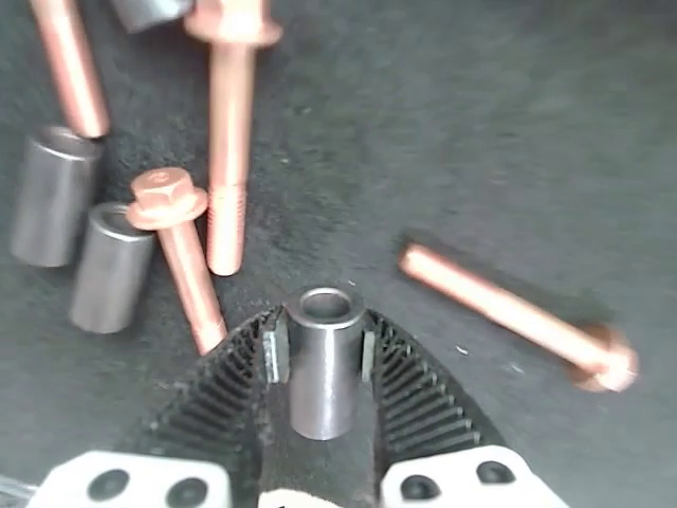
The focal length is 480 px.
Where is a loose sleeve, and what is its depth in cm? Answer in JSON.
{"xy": [112, 265], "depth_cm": 13.7}
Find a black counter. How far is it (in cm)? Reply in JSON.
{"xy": [508, 127], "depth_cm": 13.4}
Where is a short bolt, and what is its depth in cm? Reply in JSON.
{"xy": [182, 260], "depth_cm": 14.2}
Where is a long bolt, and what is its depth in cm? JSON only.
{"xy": [227, 127], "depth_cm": 12.4}
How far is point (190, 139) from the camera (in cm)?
13.7
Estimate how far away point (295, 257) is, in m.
0.155
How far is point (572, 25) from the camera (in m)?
0.121
